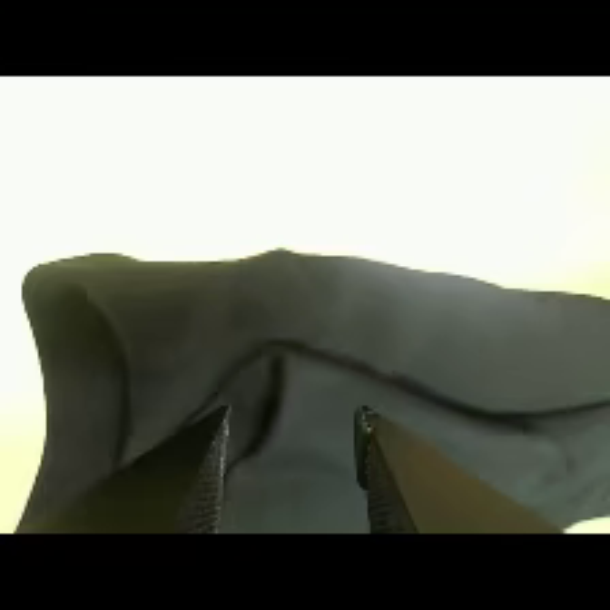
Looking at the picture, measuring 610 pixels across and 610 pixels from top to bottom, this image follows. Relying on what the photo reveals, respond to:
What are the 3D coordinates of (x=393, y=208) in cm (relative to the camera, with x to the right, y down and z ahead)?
(4.1, -4.0, 24.4)

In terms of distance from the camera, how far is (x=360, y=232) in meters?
0.24

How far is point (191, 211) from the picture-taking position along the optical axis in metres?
0.21

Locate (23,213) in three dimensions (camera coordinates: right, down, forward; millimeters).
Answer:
(-73, -29, 183)

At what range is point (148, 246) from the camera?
206 millimetres

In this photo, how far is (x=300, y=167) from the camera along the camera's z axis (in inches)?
8.55

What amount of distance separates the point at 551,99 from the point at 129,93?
0.17 m

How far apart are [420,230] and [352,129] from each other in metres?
0.06

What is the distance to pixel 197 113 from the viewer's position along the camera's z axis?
19.2cm

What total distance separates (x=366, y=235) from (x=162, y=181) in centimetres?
8.3

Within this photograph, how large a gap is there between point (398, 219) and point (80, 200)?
4.64 inches

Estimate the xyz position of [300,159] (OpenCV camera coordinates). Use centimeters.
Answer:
(0.5, -5.2, 21.5)

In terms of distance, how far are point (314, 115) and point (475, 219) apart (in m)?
0.09

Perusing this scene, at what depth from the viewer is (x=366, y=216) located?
240mm

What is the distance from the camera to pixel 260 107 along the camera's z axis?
200mm

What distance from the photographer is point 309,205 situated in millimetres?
226

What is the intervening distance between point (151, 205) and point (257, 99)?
46 millimetres

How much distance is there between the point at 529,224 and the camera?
283 millimetres
